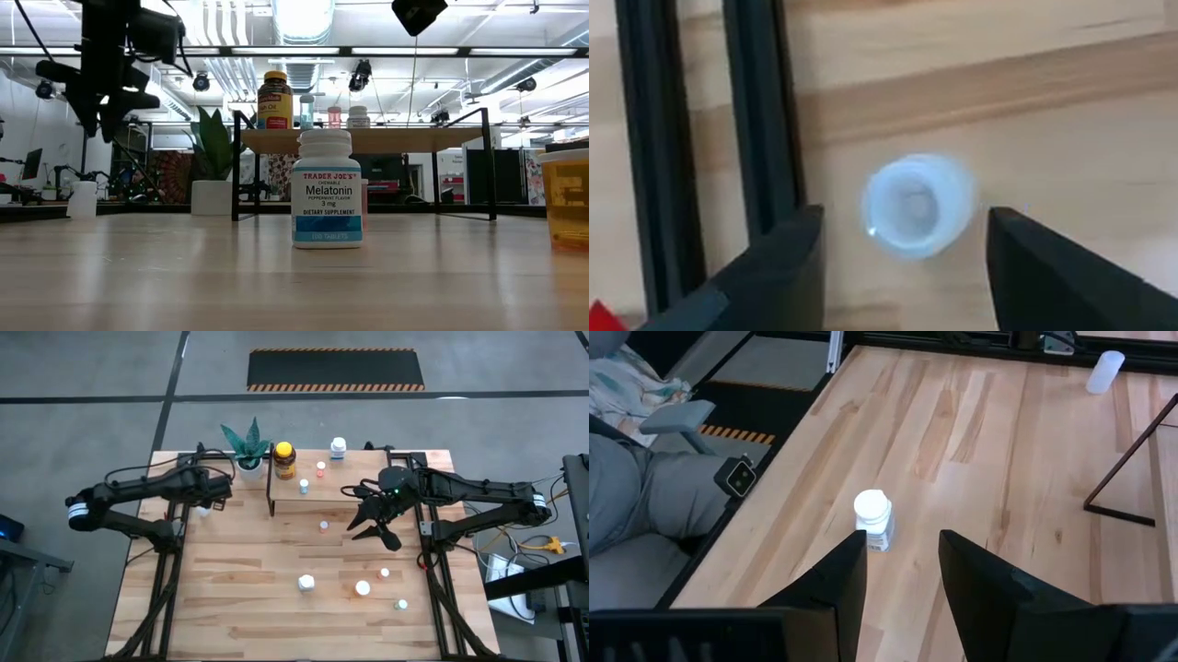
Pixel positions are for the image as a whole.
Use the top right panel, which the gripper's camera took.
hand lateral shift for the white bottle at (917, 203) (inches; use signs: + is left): -0.4
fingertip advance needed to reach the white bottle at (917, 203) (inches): 2.9
